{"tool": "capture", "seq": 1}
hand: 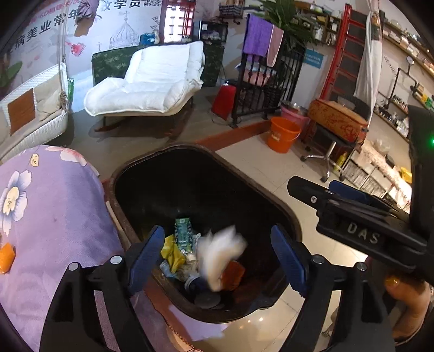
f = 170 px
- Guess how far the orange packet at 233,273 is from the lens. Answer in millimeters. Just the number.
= 369
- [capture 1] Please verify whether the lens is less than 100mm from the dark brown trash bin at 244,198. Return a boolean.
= False
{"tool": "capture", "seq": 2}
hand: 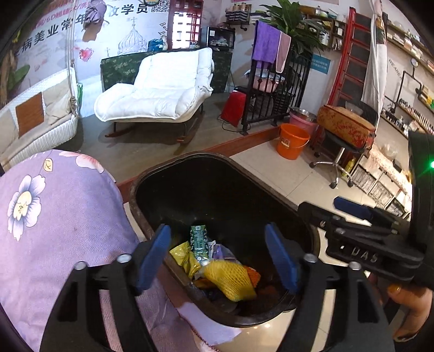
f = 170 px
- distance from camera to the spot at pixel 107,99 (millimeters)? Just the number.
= 844
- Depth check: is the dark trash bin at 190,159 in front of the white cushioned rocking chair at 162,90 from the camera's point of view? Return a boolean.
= True
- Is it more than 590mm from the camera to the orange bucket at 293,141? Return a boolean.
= True
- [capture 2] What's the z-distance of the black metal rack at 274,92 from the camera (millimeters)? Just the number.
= 1320
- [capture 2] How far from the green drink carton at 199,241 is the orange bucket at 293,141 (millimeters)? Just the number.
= 1204
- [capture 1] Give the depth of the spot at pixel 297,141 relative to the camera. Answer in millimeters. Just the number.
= 1667
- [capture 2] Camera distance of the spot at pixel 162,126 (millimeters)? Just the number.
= 1358
